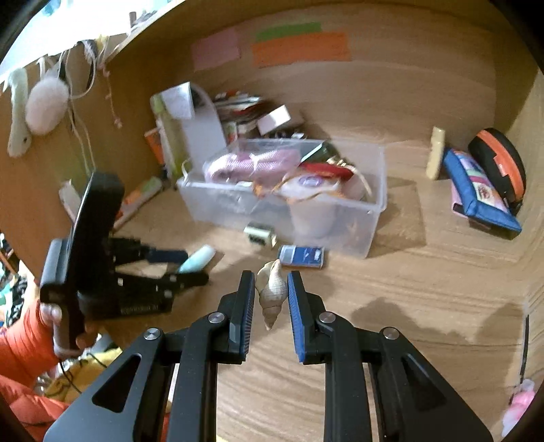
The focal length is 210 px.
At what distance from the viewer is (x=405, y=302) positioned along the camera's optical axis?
16.4 cm

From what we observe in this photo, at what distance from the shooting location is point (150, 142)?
44.7cm

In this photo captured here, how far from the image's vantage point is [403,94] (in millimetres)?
278

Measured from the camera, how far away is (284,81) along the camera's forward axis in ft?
1.223

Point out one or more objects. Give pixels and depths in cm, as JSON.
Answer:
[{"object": "spiral shell", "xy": [270, 289], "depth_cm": 11.9}]

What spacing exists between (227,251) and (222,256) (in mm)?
11

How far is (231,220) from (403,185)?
0.972 ft

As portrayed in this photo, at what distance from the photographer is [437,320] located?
13.6cm

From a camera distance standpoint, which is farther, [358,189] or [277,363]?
[358,189]

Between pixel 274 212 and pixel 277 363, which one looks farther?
pixel 274 212

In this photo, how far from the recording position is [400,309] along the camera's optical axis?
159mm

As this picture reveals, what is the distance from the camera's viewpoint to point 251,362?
151mm

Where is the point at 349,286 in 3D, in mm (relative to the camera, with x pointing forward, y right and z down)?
(194, 80, 61)

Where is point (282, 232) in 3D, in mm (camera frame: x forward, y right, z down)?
(248, 16, 8)

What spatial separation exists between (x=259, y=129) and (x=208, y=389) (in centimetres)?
42.9

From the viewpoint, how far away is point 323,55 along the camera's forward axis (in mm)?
300

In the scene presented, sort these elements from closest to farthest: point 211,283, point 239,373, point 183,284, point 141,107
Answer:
point 239,373 → point 183,284 → point 211,283 → point 141,107

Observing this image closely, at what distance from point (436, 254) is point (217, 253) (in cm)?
27.8
